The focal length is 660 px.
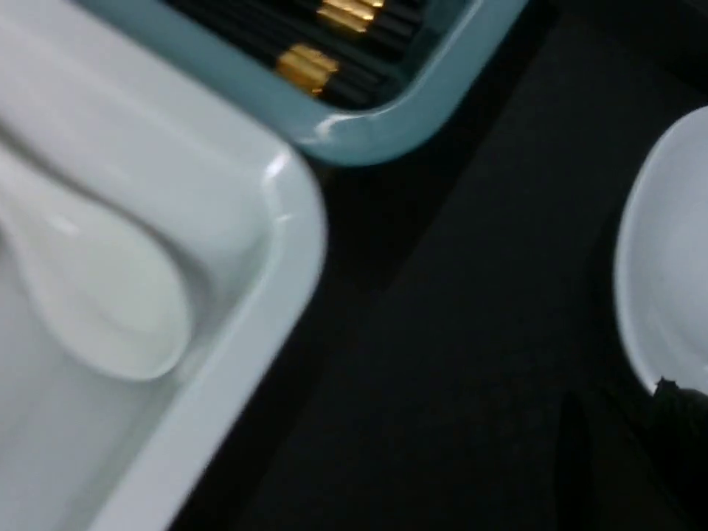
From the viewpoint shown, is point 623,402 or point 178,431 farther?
point 623,402

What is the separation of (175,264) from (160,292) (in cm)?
1.1

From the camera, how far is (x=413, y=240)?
0.872 ft

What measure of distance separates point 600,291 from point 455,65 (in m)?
0.125

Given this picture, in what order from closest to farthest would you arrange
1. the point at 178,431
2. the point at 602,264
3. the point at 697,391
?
the point at 178,431, the point at 697,391, the point at 602,264

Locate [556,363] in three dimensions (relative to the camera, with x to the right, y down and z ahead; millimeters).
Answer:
(80, 39, 260)

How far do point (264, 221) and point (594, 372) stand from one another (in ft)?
0.509

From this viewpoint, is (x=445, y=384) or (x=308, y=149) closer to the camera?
(x=308, y=149)

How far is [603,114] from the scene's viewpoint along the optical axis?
28.7 cm

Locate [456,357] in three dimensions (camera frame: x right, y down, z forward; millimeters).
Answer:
(40, 36, 257)

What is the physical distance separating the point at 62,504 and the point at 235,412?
4.46 inches

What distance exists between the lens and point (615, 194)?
278 mm

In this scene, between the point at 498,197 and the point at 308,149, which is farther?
the point at 498,197

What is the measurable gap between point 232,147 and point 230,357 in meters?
0.055

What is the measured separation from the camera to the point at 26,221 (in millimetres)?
229

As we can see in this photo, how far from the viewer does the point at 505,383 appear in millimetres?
256

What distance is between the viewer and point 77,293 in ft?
0.763

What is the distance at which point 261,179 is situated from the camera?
0.173 m

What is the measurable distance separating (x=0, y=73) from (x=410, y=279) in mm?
154

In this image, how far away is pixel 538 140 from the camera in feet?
0.923

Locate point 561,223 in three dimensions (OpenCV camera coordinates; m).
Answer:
(0.086, -0.017, 0.273)

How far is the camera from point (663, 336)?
24.2 cm

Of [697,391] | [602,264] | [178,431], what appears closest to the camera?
[178,431]
